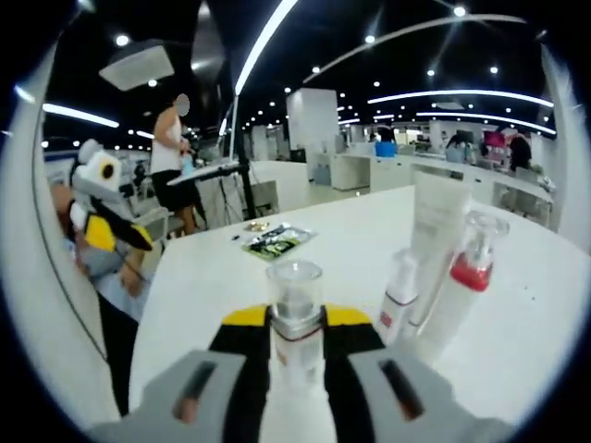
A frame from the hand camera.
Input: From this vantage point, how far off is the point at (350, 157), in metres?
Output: About 3.578 m from the camera.
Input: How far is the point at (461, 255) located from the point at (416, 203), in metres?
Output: I'd say 0.063 m.
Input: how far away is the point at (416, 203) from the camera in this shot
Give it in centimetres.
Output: 14.9 cm from the camera.
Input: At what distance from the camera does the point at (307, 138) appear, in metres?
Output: 4.398 m, roughly.
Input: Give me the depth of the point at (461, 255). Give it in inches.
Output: Close to 4.1 in.
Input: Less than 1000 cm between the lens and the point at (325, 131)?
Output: Yep.
